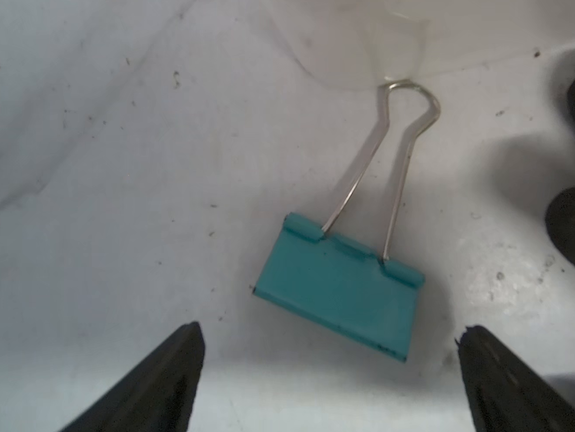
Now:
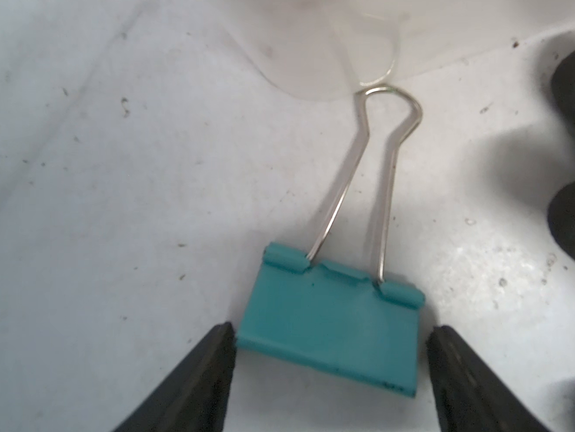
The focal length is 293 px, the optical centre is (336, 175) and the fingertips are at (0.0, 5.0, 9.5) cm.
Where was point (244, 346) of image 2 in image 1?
[261, 296]
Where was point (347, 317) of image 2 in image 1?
[353, 287]
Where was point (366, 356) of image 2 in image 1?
[367, 321]
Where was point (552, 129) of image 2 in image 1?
[563, 138]
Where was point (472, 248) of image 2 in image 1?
[473, 241]
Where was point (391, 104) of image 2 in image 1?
[412, 99]
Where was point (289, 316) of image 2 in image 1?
[302, 275]
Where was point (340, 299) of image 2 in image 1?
[348, 270]
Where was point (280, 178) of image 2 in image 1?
[304, 156]
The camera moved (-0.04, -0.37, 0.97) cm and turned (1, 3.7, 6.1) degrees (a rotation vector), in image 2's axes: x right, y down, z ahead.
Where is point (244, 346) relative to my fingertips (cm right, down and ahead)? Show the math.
In image 1: (261, 296)
Lens distortion: small
With the camera's turn undone = (261, 296) rotated by (-1, -3.7, -6.1) degrees = (254, 313)
Disparity in y = 313 - 346 = -33 px
Pixels from centre = 313 - 175 = 138 px
Depth = (focal length * move down - pixels from centre * move ahead) / disparity = (293 * (-0.37) - 138 * 0.97) / (-33) = (-108.41 - 133.86) / (-33) = -242.27 / (-33) = 7.3 cm
Right of the camera: about -2.3 cm
Down from the camera: about 4.0 cm
From the fingertips = (right, down, depth) - fingertips = (-2.3, 4.0, 7.3) - (0.0, 5.0, 9.5) = (-2.3, -1.0, -2.2) cm
Would the fingertips close on that exact spot? no
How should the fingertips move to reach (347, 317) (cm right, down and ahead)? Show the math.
In image 1: (353, 287)
Lens distortion: small
With the camera's turn undone = (353, 287) rotated by (-1, -3.7, -6.1) degrees = (346, 291)
Disparity in y = 291 - 317 = -26 px
Pixels from centre = 291 - 175 = 116 px
Depth = (focal length * move down - pixels from centre * move ahead) / disparity = (293 * (-0.37) - 116 * 0.97) / (-26) = (-108.41 - 112.52) / (-26) = -220.93 / (-26) = 8.5 cm
Right of the camera: about 0.3 cm
Down from the camera: about 3.9 cm
From the fingertips = (right, down, depth) - fingertips = (0.3, 3.9, 8.5) - (0.0, 5.0, 9.5) = (0.3, -1.1, -1.0) cm
Would the fingertips close on that exact spot? maybe
